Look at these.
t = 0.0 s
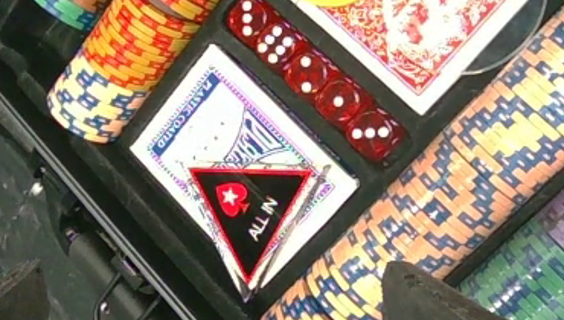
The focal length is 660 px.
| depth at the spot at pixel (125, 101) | 30.2 cm |
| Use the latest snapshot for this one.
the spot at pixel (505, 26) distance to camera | 24.9 cm |
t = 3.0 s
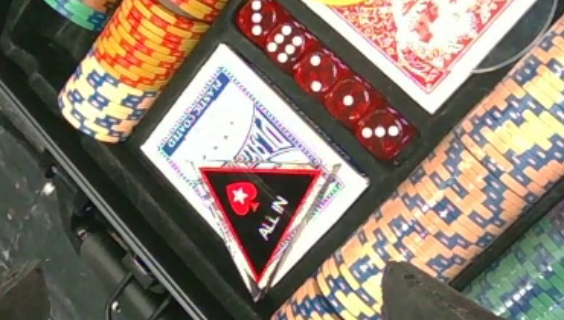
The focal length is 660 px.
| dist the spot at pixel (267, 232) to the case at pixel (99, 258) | 10.7 cm |
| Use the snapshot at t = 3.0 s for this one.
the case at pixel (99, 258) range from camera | 33.8 cm |
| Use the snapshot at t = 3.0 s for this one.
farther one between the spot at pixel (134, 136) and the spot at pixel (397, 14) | the spot at pixel (134, 136) |
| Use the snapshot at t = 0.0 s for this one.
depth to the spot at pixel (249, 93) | 29.0 cm |
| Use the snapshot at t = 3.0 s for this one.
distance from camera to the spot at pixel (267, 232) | 28.3 cm |
